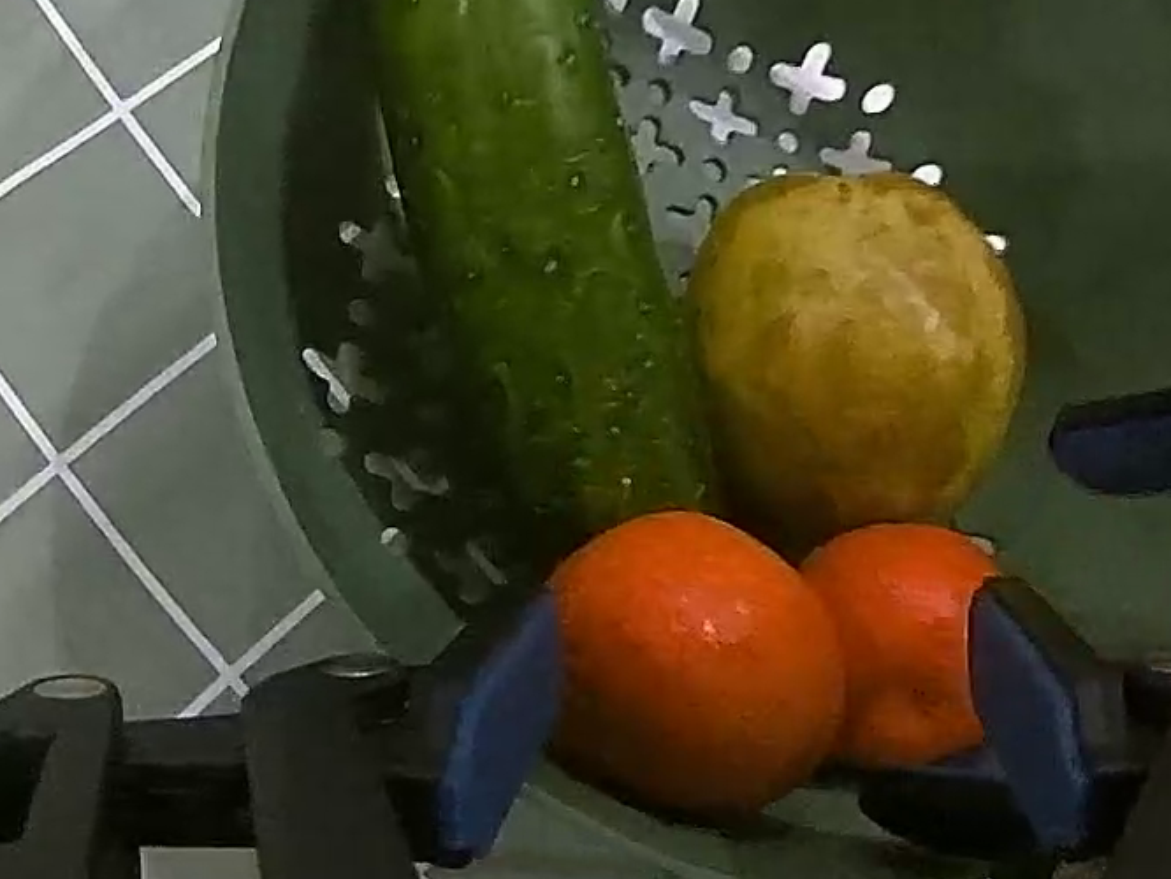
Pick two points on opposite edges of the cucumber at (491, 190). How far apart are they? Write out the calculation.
Actual size: about 3.8 cm
Edge pixels: (401, 217), (633, 148)
Size in pixels = sqrt((633 - 401)^2 + (217 - 148)^2) = 242 px
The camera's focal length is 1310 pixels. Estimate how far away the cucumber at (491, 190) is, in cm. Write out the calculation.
Depth = focal length * actual size / size in pixels = 1310 * 3.8 / 242 = 20.6 cm
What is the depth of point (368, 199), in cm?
23.2
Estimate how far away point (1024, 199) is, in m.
0.29
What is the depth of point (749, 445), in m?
0.22
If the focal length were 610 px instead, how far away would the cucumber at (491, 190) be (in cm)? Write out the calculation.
Depth = focal length * actual size / size in pixels = 610 * 3.8 / 242 = 9.6 cm
